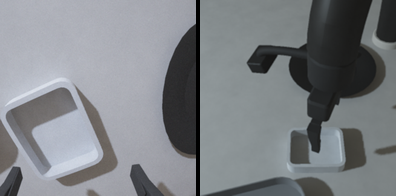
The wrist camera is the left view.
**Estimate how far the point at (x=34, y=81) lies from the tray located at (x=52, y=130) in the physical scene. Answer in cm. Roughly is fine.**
7 cm

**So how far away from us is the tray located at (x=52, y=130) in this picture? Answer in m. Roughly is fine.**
0.22 m

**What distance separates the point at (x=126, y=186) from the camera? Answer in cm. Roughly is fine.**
27 cm

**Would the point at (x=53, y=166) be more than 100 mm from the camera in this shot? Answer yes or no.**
Yes

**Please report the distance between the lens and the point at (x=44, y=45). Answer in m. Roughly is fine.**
0.19 m

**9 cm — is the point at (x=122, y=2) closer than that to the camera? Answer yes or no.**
No

